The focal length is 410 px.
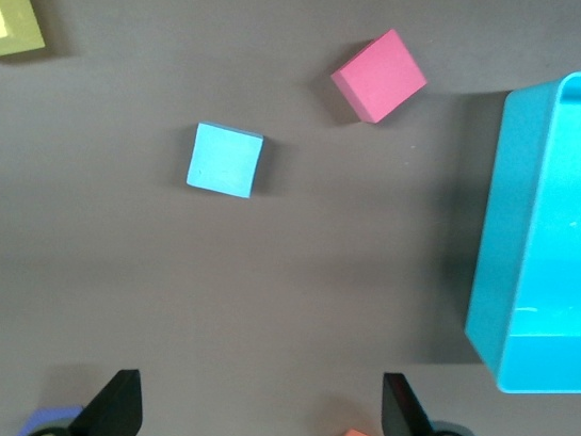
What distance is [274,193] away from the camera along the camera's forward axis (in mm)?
463

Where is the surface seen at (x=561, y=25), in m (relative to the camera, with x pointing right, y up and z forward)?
(0.284, 0.202, 0.434)

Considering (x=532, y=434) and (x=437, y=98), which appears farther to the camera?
(x=532, y=434)

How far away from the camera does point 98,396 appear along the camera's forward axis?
12.7 centimetres

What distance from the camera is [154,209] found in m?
0.46

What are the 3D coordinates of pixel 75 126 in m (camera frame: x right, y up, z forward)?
(-0.226, 0.096, 0.434)

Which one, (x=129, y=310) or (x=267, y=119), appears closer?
(x=267, y=119)

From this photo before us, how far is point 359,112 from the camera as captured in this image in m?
0.43

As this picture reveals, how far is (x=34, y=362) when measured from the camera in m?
0.50

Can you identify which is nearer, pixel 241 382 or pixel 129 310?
pixel 129 310

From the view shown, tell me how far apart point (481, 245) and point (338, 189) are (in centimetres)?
18.7

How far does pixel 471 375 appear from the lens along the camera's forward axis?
53.8cm

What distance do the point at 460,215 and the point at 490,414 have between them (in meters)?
0.29

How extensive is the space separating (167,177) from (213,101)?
0.10m

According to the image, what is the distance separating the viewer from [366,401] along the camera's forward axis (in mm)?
540

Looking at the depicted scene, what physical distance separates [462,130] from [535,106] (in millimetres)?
81

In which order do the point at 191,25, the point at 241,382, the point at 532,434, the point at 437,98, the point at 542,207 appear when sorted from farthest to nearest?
the point at 532,434, the point at 241,382, the point at 542,207, the point at 437,98, the point at 191,25

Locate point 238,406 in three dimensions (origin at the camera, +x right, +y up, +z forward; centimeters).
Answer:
(-6.8, -24.8, 53.2)

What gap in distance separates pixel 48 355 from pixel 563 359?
0.62 meters

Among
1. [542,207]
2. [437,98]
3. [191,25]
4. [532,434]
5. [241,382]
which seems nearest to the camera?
[191,25]

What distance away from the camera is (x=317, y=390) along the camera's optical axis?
1.744 feet

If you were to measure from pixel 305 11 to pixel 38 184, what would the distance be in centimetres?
33.7

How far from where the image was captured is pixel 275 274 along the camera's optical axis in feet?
1.60
